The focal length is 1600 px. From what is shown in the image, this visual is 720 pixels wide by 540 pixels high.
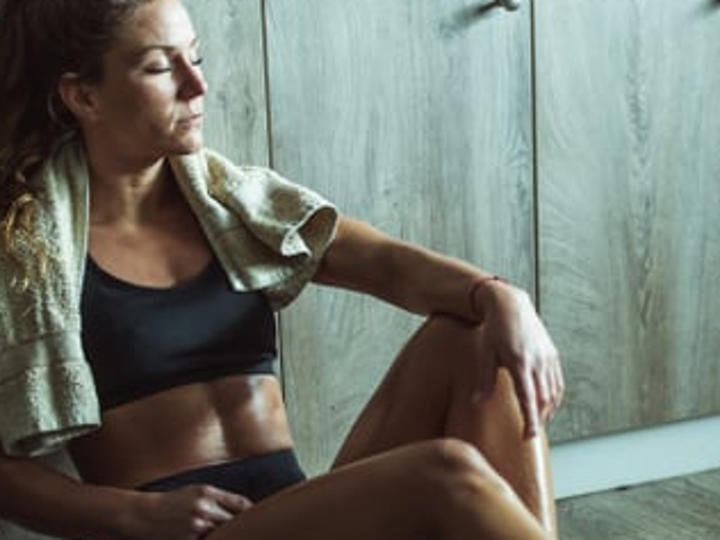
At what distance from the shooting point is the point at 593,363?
2772 millimetres

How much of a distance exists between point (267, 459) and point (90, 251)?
35 cm

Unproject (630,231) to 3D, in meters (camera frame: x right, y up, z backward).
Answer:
(0.47, 0.07, -2.77)

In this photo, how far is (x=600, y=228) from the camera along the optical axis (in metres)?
2.74

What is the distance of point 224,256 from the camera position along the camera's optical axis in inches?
85.3

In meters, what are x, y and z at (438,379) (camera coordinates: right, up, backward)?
(0.10, -0.14, -2.05)

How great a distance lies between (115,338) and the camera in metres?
2.07

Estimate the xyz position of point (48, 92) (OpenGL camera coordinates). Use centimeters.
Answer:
(-41, 23, -218)

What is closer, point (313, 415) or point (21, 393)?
point (21, 393)

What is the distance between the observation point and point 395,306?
236 cm

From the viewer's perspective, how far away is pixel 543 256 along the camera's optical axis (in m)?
2.70

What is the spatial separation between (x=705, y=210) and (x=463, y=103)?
0.53 m

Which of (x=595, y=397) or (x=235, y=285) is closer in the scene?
(x=235, y=285)

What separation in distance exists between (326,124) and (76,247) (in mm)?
544

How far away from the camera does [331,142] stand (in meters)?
2.50

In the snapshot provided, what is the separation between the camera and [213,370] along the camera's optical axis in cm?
214

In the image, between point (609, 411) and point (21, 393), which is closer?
point (21, 393)

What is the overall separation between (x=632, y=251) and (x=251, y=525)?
121 cm

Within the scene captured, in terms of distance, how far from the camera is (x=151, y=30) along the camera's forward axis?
81.5 inches

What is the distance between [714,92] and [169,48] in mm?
1120

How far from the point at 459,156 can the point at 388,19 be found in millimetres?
250
